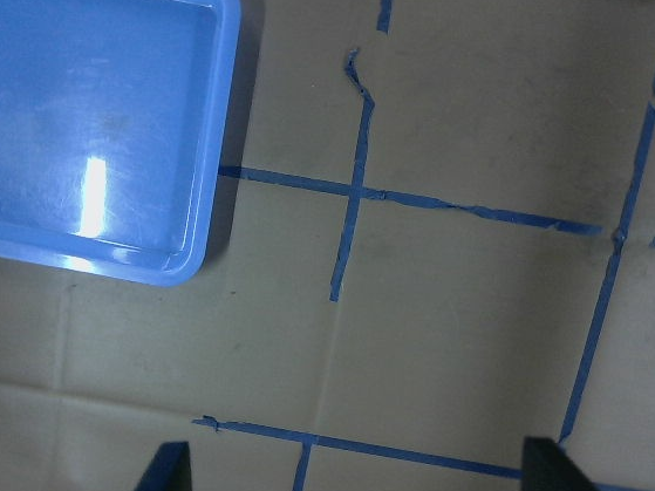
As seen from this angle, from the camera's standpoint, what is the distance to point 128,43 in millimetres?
464

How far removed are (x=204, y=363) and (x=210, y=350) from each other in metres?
0.014

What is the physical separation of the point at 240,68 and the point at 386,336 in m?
0.270

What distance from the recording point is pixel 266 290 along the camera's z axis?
0.496 m

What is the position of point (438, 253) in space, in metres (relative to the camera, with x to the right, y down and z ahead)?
(0.099, 0.007, 0.491)

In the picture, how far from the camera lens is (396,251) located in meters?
0.490

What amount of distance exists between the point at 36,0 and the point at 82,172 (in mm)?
148

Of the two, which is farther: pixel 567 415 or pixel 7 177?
pixel 567 415

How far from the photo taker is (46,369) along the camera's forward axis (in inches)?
20.10

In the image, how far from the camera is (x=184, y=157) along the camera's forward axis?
479 millimetres

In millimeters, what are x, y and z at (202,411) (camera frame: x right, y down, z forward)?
(-120, 159, 516)

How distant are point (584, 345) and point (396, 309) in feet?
0.575

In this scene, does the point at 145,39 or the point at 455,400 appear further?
the point at 455,400

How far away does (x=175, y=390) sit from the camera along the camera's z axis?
0.513 meters

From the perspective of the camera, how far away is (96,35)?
1.519 ft

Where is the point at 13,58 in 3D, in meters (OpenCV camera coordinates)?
(-0.271, -0.162, 0.465)

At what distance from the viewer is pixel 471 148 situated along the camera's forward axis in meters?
0.476

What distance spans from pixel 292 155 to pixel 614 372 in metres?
0.356

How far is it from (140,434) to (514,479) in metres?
0.365

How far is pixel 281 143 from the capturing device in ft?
1.562
